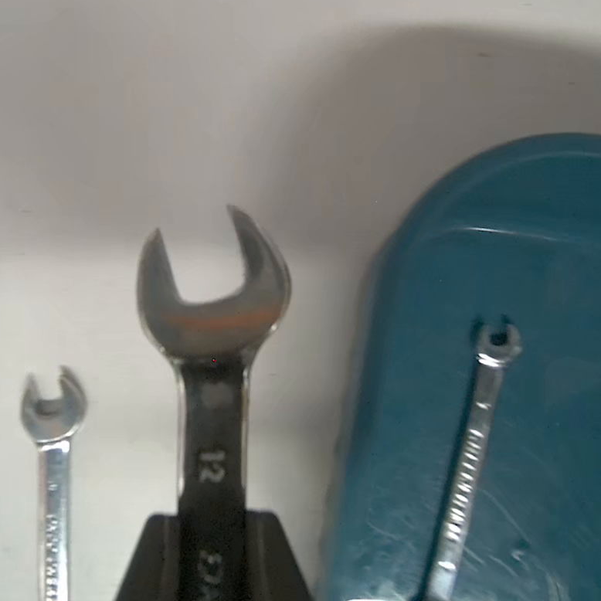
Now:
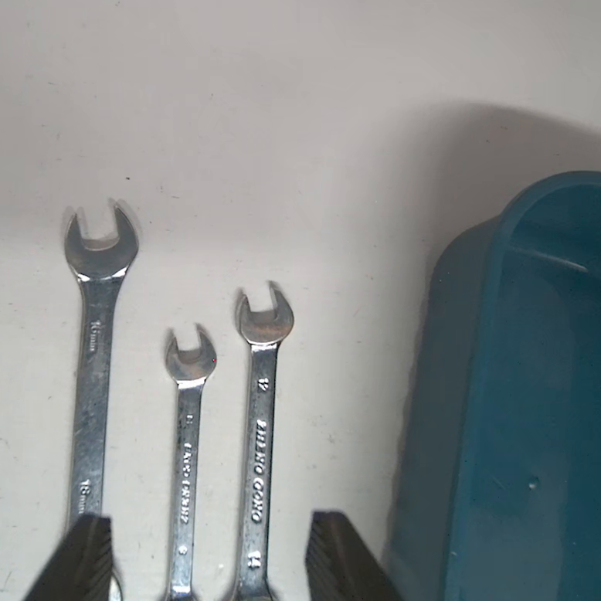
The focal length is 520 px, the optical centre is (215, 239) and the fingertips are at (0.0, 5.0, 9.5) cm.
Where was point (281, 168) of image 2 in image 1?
[157, 153]
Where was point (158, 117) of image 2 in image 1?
out of view
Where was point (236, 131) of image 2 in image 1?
[97, 114]
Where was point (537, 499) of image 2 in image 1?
[526, 571]
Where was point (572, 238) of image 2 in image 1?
[565, 211]
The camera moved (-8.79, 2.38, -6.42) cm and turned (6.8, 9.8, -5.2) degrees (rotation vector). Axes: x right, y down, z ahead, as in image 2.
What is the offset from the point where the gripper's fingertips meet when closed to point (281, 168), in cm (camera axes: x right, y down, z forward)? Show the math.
Same point in image 1: (157, 153)
Lens distortion: small
Without the rotation = (157, 153) rotated by (-6.8, -9.8, 5.2) degrees = (71, 205)
Parallax in x = 71 − 281 = -210 px
Pixels from centre = 71 − 215 = -144 px
Depth = (focal length × move right − pixels from centre × move ahead) / parallax = (520 × (-8.79) − (-144) × (-6.42)) / (-210) = (-4570.8 − 924.48) / (-210) = -5495.28 / (-210) = 26.2 cm
Right of the camera ≈ 3.3 cm
Down from the camera ≈ -3.4 cm
Offset = (right, down, depth) − fingertips = (3.3, -3.4, 26.2) − (0.0, 5.0, 9.5) = (3.3, -8.4, 16.7) cm
Is that point where the fingertips would close? no
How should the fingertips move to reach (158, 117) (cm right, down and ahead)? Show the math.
Same point in image 1: out of view, so can't triangulate
Depth ≈ 25.7 cm
Right of the camera ≈ -2.8 cm
Down from the camera ≈ -5.7 cm
Offset = (right, down, depth) − fingertips = (-2.8, -5.7, 25.7) − (0.0, 5.0, 9.5) = (-2.8, -10.7, 16.2) cm
Is that point where the fingertips would close? no
